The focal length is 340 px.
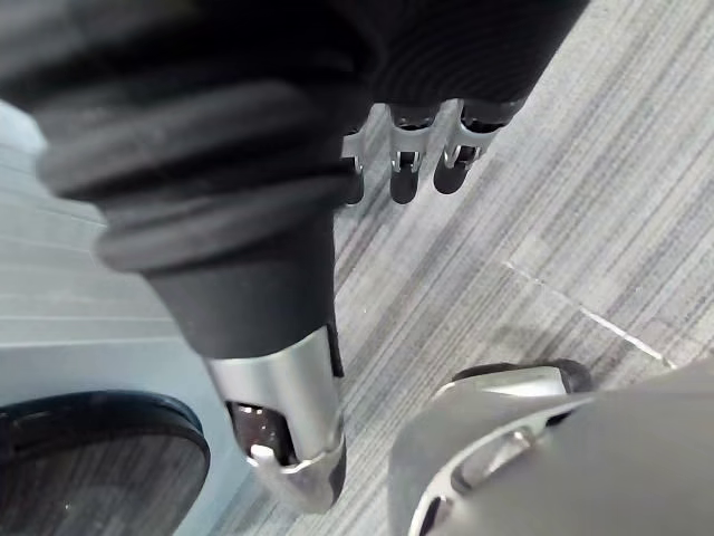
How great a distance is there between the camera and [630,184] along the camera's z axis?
16.69 inches

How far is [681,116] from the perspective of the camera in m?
0.403

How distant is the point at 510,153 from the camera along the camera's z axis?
18.68 inches

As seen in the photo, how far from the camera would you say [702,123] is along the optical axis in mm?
394

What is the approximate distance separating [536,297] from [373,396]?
280mm

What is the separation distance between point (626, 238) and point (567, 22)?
481 millimetres

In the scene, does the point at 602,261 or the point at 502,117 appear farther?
the point at 602,261

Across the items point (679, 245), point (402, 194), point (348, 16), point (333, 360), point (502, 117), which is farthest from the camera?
point (679, 245)

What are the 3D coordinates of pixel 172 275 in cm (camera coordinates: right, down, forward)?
(-2.5, -0.1, 4.8)

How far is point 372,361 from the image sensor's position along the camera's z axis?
1.763 ft

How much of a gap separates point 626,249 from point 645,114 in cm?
17.0

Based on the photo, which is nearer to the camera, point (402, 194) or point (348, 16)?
point (348, 16)

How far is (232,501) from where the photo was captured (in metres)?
0.622

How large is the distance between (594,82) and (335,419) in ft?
1.871

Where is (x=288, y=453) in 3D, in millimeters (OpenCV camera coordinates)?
(-11, 33, 65)

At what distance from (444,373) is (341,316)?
18.4cm

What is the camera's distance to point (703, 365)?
6.05 inches

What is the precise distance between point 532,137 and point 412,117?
0.439m

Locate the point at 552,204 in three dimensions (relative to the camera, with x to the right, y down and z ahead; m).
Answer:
(0.276, -0.102, 0.454)

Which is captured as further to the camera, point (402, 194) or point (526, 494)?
point (402, 194)

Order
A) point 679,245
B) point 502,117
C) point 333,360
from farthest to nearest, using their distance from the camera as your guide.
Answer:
point 679,245
point 502,117
point 333,360

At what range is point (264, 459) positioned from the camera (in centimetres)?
6.4

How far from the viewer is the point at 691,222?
0.402 m
